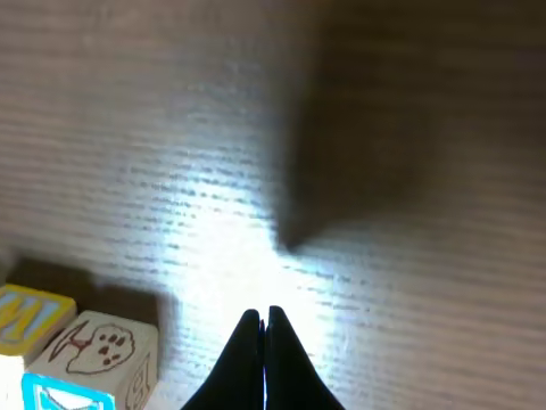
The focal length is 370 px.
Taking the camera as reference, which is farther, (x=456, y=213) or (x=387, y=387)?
(x=387, y=387)

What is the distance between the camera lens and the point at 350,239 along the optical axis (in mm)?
109

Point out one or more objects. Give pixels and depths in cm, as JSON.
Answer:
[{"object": "paw-print block", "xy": [107, 346], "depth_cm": 11.8}]

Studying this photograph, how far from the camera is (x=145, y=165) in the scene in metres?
0.110

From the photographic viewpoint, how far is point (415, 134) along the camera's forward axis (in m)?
0.097

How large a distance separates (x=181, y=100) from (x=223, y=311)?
0.226 ft

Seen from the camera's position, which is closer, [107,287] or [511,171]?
[511,171]

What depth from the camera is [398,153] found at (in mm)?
99

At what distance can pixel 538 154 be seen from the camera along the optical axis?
0.094 m

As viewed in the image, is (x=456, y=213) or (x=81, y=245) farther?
(x=81, y=245)

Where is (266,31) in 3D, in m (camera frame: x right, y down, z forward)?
(-0.002, -0.044, 0.093)

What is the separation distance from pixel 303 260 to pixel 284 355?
4.7 cm

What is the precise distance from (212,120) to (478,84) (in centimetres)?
6.8

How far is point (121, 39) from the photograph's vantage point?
0.322 feet

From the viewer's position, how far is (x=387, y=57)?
9.1cm

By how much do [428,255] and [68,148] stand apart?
112 mm

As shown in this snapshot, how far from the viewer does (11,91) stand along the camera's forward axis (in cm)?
10.7

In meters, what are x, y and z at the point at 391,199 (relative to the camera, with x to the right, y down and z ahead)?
(0.033, -0.001, 0.103)
